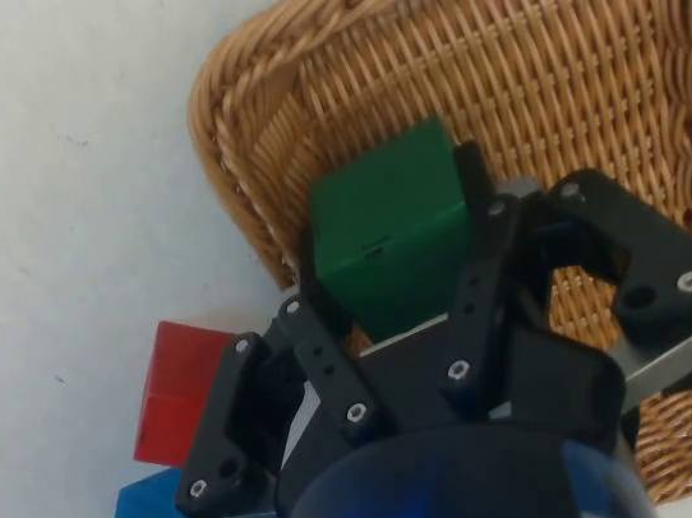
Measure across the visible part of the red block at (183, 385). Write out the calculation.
Actual size ≈ 6.8 cm
Edge pixels: (166, 465), (196, 328)
Size in the image = √((196 − 166)² + (465 − 328)²) = 140 px
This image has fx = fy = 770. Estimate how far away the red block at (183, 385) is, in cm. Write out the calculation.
Depth = focal length × actual size / size in the image = 770 × 6.8 / 140 = 37.4 cm
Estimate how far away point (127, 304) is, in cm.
37.3
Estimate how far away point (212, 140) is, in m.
0.242
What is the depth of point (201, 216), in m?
0.342
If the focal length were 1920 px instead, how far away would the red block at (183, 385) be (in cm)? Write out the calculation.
Depth = focal length × actual size / size in the image = 1920 × 6.8 / 140 = 93.3 cm
